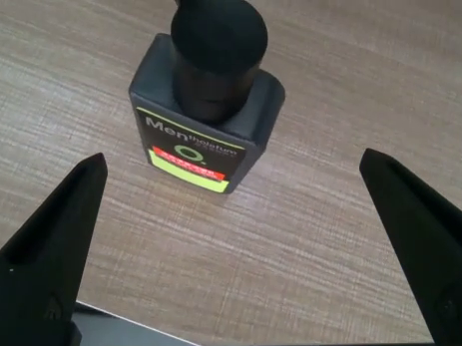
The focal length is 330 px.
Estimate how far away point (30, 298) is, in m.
0.067
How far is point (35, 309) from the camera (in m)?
0.068
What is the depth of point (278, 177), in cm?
23.6
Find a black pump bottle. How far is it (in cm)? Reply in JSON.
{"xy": [206, 99], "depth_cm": 11.7}
